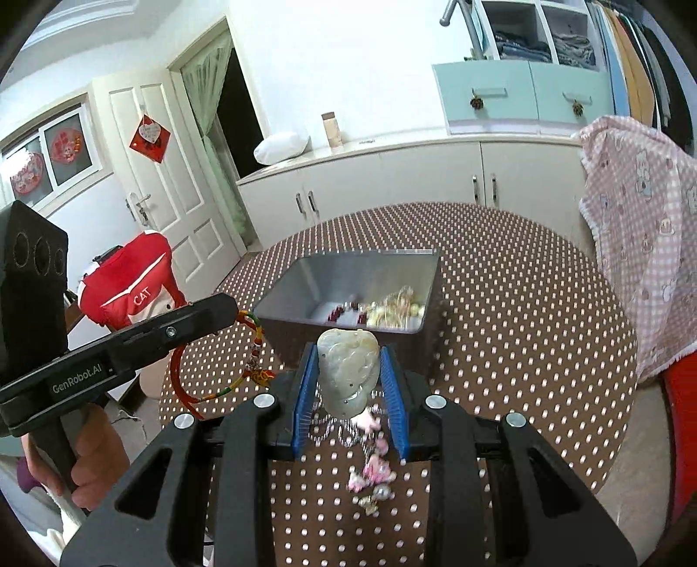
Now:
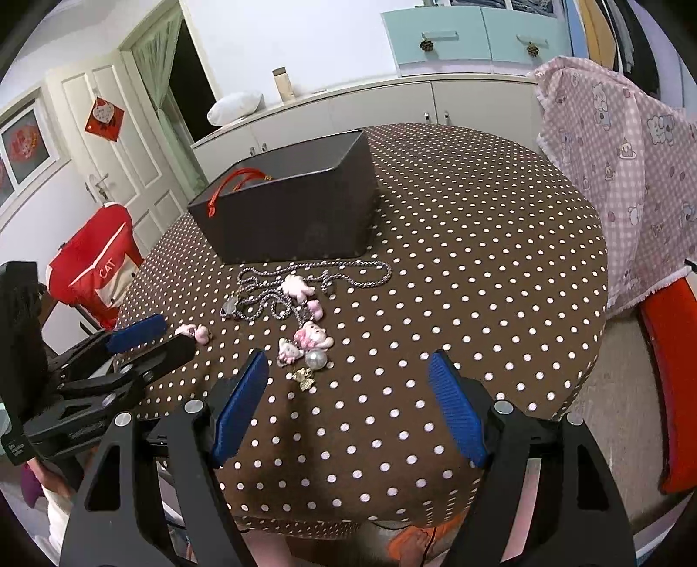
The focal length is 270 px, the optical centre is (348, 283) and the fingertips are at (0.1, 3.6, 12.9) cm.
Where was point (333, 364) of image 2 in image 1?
[395, 495]
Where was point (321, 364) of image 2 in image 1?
[386, 496]
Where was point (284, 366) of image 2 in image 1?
[351, 492]
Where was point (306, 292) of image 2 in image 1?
[374, 426]
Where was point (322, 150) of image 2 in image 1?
[403, 267]
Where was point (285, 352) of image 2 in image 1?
[354, 483]
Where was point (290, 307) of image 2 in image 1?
[357, 436]
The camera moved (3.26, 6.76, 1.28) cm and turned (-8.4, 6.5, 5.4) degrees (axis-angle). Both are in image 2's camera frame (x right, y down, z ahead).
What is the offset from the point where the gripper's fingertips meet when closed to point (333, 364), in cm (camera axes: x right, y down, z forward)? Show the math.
Match in image 1: (395, 495)
Lens distortion: too large to triangulate
Estimated depth ≈ 13.7 cm
Right of the camera = (x − centre x) × depth / focal length = (333 − 348) × 13.7 / 270 = -0.8 cm
Down from the camera = (y − centre y) × depth / focal length = (364 − 283) × 13.7 / 270 = 4.1 cm
Offset = (right, down, depth) − fingertips = (-0.8, 4.1, 13.7) − (0.1, 3.6, 12.9) = (-0.9, 0.5, 0.8) cm
Between the fingers? maybe
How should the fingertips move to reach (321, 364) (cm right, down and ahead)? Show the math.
Match in image 1: (386, 496)
Lens distortion: too large to triangulate
Estimated depth ≈ 13.3 cm
Right of the camera = (x − centre x) × depth / focal length = (321 − 348) × 13.3 / 270 = -1.3 cm
Down from the camera = (y − centre y) × depth / focal length = (364 − 283) × 13.3 / 270 = 4.0 cm
Offset = (right, down, depth) − fingertips = (-1.3, 4.0, 13.3) − (0.1, 3.6, 12.9) = (-1.4, 0.4, 0.4) cm
Between the fingers? yes
